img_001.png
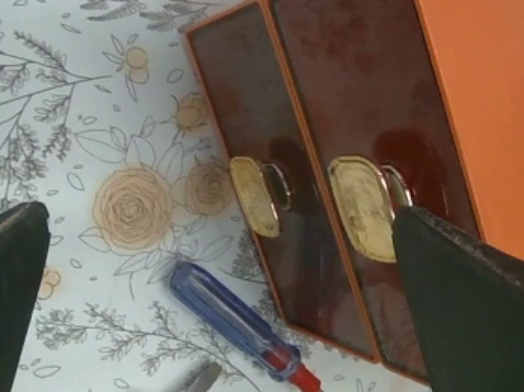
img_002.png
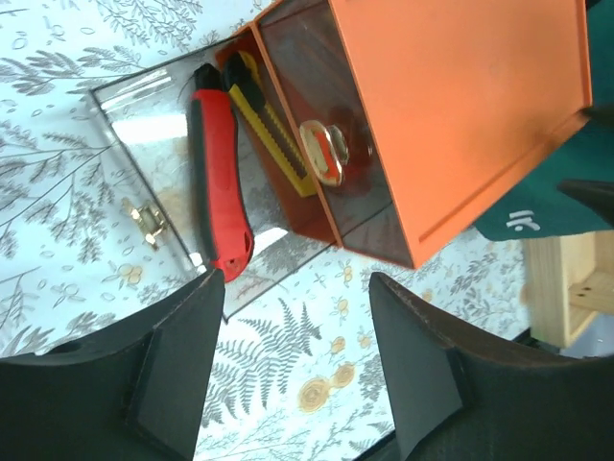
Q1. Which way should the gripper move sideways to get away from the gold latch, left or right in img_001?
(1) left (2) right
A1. 1

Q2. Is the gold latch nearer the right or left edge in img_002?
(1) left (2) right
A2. 1

